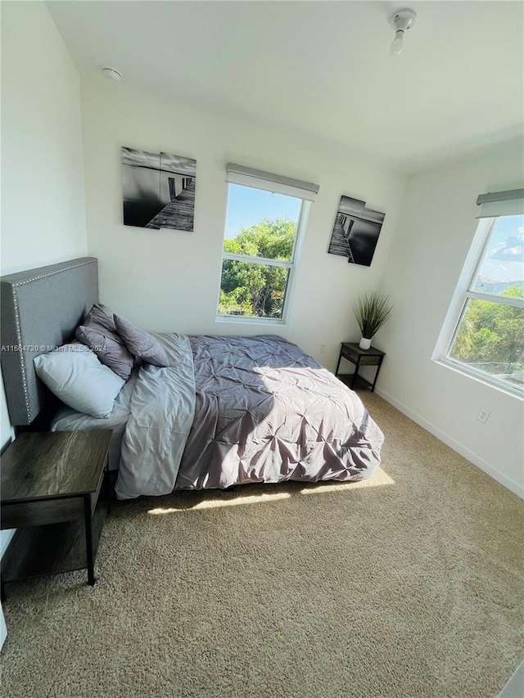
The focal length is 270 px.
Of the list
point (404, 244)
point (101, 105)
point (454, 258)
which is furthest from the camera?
point (404, 244)

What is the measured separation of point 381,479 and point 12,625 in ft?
6.72

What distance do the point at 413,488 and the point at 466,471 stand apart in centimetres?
63

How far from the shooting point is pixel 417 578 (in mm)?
1377

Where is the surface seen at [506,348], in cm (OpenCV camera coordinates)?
(198, -1, 222)

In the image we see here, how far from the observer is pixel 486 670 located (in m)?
1.10

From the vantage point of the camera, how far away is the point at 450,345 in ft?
8.76

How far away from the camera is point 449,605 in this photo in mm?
1290

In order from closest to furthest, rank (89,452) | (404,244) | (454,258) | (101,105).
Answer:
(89,452) < (101,105) < (454,258) < (404,244)

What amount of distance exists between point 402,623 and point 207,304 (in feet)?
8.60

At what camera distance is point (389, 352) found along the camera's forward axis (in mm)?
3217

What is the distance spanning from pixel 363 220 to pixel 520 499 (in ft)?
9.32

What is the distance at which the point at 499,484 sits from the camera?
212 centimetres

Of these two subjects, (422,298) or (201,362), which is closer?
(201,362)

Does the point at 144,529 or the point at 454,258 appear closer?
the point at 144,529

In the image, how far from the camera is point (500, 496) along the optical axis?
2010 millimetres

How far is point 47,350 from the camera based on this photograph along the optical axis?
135 centimetres

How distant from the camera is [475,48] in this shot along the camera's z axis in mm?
1357

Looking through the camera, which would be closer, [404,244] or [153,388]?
[153,388]

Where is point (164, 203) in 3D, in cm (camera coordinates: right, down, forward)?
(-85, -127, 238)

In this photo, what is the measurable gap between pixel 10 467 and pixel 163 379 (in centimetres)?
81

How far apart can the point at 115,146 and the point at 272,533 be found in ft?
9.74

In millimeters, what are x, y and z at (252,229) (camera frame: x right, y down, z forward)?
(-97, -1232, 2824)
